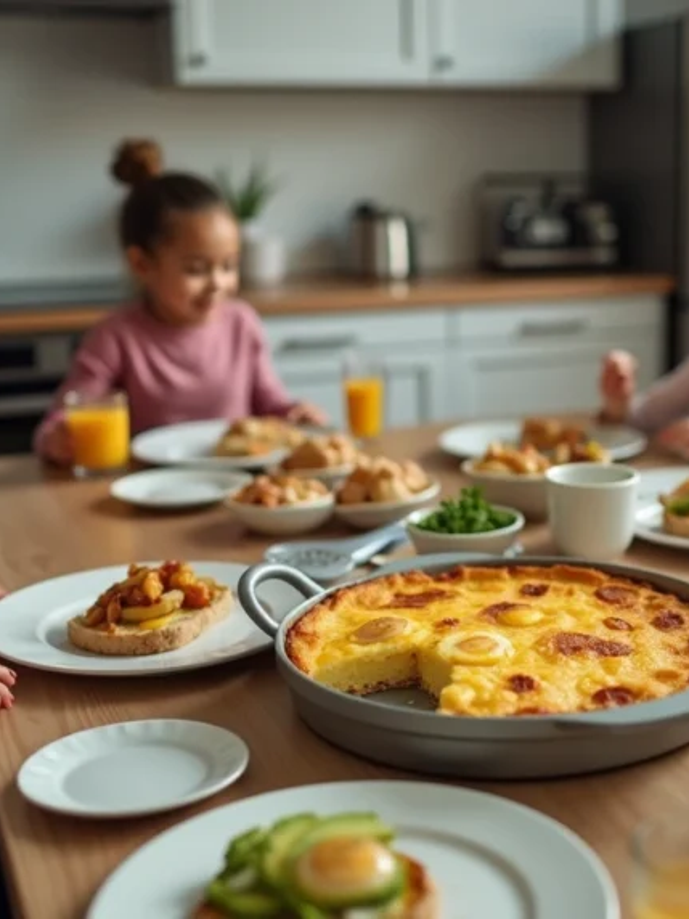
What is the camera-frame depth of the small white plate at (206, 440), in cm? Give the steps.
Edges: (130, 444), (287, 451)
Actual size across the line of sight ≈ 29.4 cm
Size in pixels = √((287 - 130)² + (451 - 444)²) = 157 px
Focal length ≈ 1250 px
Distance from the camera = focal length × actual size / size in pixels = 1250 × 29.4 / 157 = 234.1 cm
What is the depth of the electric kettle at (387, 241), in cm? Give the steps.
Edges: (374, 202), (374, 280)
Actual size across the line of sight ≈ 27.1 cm
Size in pixels = 280 - 202 = 78 px
Distance from the camera = focal length × actual size / size in pixels = 1250 × 27.1 / 78 = 434.3 cm
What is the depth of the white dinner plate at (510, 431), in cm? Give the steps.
Edges: (436, 439), (647, 441)
Actual size across the line of sight ≈ 39.3 cm
Size in pixels = √((647 - 436)² + (441 - 439)²) = 211 px
Distance from the camera = focal length × actual size / size in pixels = 1250 × 39.3 / 211 = 232.8 cm
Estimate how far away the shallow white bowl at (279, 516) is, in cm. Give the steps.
Edges: (225, 507), (334, 504)
Actual size across the line of sight ≈ 15.5 cm
Size in pixels = √((334 - 225)² + (507 - 504)²) = 109 px
Distance from the camera = focal length × actual size / size in pixels = 1250 × 15.5 / 109 = 177.8 cm
